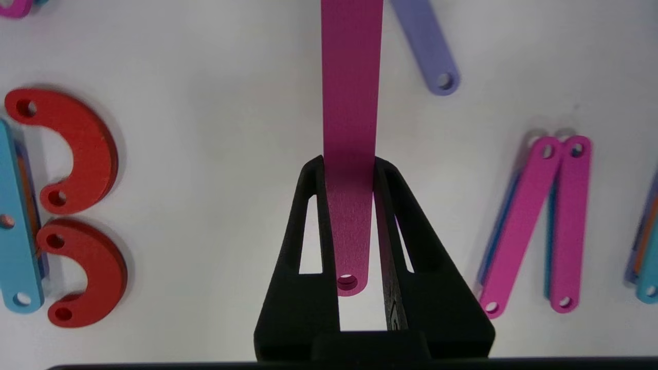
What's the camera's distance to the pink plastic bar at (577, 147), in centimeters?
20.8 centimeters
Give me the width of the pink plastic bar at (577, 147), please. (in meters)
0.021 meters
